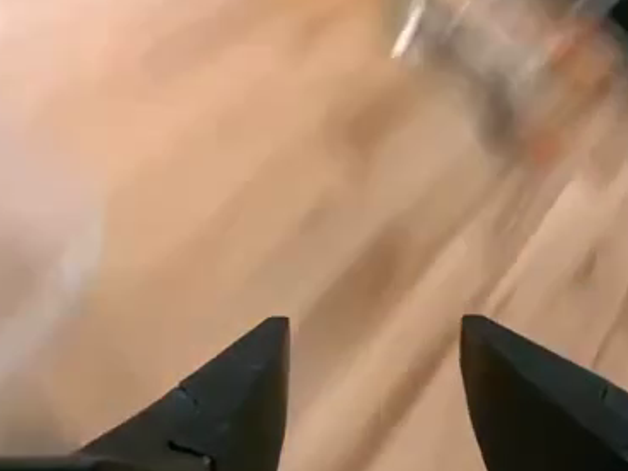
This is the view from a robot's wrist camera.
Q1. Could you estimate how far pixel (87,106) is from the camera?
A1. 33.3 cm.

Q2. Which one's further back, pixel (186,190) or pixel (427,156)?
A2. Pixel (427,156).

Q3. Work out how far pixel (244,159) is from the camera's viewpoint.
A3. 35.6 cm.

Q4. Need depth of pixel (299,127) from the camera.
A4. 38.2 cm.

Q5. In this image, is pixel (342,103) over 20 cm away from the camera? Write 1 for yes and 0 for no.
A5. 1

